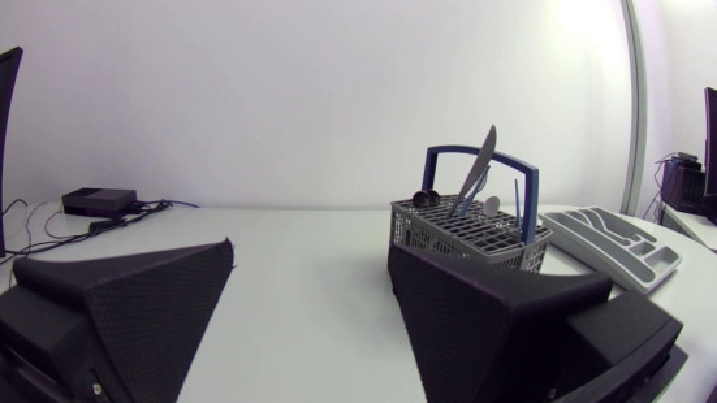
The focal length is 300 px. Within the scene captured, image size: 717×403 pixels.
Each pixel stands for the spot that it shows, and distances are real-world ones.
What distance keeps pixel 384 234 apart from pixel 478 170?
12.91 inches

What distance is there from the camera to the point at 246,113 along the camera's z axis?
2.322 ft

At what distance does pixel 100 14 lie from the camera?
0.52 m

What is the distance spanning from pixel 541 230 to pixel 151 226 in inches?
30.69

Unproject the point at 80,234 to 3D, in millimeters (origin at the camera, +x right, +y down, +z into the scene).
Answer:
(-649, 102, 462)

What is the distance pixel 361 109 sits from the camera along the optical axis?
753 mm

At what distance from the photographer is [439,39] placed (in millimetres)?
729

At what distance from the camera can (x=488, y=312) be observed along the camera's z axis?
4.8cm

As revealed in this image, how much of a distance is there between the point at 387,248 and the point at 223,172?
0.49m

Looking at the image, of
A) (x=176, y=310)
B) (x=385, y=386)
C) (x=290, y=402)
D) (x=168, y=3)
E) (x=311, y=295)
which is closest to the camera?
(x=176, y=310)

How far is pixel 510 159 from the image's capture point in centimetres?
31.9

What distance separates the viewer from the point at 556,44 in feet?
2.57

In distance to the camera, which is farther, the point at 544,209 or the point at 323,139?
the point at 544,209

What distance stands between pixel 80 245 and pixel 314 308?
0.54 m

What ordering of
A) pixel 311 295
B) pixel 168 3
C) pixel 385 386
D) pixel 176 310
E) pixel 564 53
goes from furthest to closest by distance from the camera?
pixel 564 53, pixel 168 3, pixel 311 295, pixel 385 386, pixel 176 310

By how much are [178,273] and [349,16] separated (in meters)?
0.80

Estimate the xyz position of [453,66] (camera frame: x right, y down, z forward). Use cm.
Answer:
(28.4, -37.9, 75.8)

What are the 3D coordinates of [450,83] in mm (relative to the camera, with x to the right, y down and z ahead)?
(273, -330, 771)

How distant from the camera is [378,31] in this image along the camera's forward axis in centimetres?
69.9

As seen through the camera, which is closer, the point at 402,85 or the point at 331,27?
the point at 331,27

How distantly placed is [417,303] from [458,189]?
0.84m

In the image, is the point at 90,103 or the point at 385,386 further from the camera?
the point at 90,103

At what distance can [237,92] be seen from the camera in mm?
688
